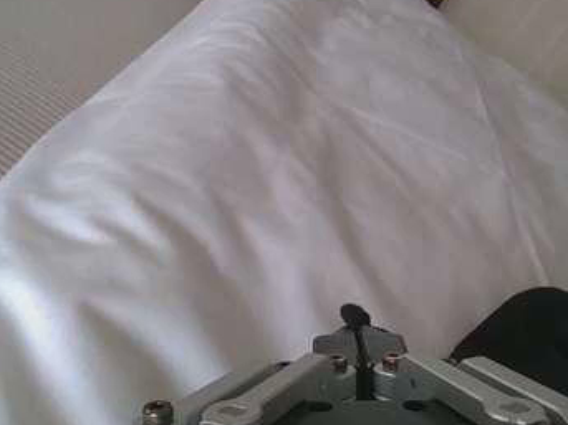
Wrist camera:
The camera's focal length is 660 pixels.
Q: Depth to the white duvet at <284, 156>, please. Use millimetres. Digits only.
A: 419
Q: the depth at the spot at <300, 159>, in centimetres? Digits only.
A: 42.5
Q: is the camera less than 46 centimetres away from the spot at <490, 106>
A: no
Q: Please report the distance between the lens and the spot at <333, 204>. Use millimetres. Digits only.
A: 403
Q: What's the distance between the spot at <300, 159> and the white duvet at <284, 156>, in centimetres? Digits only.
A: 1.2
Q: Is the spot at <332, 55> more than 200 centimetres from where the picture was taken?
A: no
